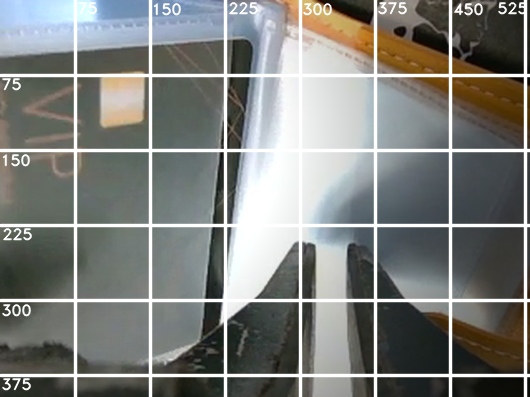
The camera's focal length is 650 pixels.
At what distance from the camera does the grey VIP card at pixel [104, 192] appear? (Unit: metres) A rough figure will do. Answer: Approximately 0.13 m
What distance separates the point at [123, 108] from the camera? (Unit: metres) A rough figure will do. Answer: Approximately 0.13 m
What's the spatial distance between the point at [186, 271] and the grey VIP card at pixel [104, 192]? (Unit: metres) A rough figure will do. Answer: Approximately 0.04 m
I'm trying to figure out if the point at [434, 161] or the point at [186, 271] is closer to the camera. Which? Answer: The point at [434, 161]
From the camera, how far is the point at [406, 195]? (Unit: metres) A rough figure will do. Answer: Approximately 0.14 m
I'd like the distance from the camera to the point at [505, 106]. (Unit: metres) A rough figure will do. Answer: Approximately 0.12 m
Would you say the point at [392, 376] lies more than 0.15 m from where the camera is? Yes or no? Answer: No
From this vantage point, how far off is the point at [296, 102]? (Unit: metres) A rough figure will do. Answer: Approximately 0.14 m
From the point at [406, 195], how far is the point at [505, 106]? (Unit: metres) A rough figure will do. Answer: Approximately 0.03 m
